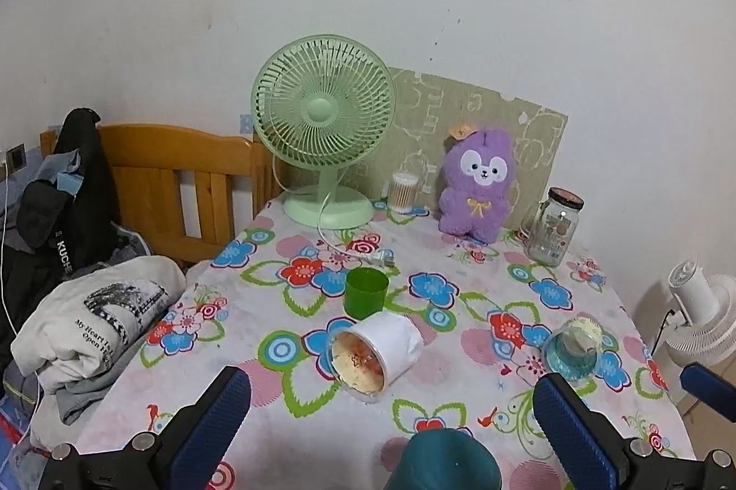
To fit around the white paper cup at (x=363, y=364), the fingers should spread 6.5 cm.
Between the green cup at (x=366, y=284) and the white paper cup at (x=363, y=364), the one that lies farther from the camera is the green cup.
The longest measurement of the white paper cup at (x=363, y=364) is around 9.4 cm.
